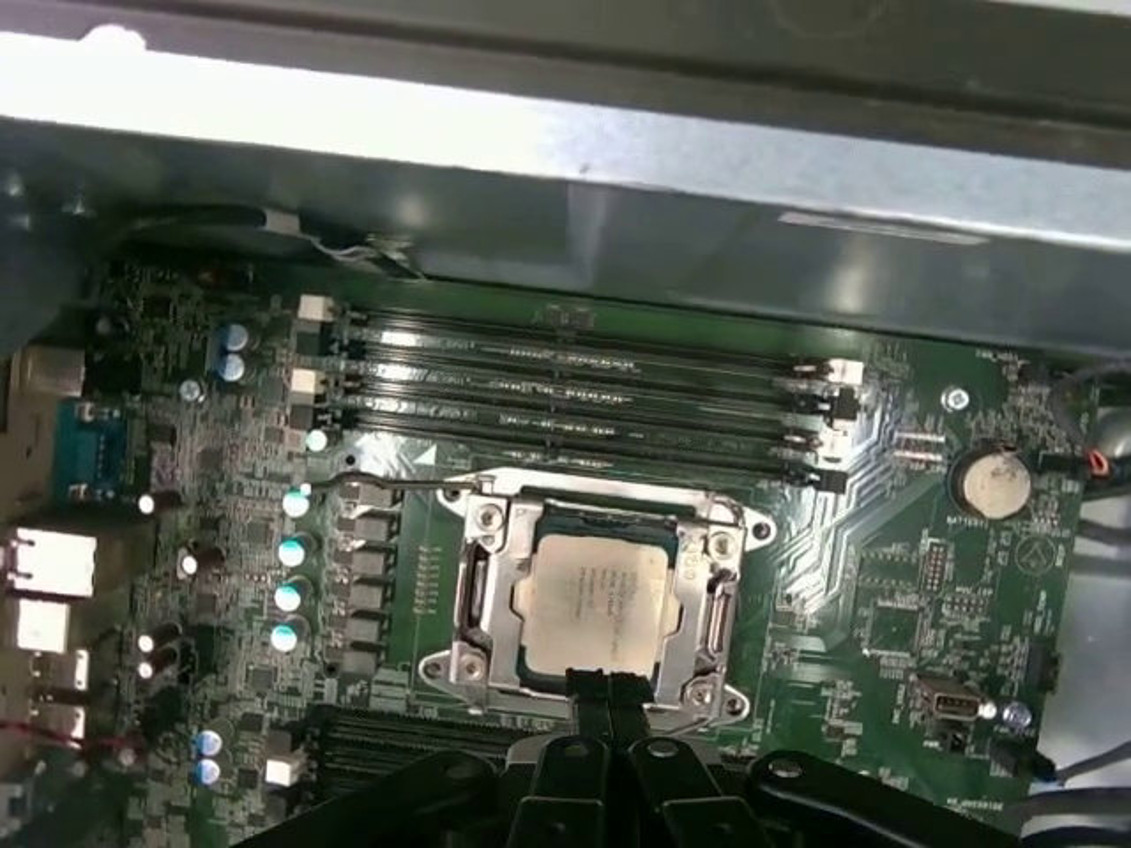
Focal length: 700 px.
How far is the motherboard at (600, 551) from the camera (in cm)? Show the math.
Real span ~ 28.9 cm
Endpoints: (145, 551), (1070, 551)
Apparent span = 1070 - 145 = 925 px
Depth = focal length * real span / apparent span = 700 * 28.9 / 925 = 21.9 cm
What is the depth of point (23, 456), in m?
0.193
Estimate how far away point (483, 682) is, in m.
0.215
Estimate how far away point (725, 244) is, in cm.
12.7
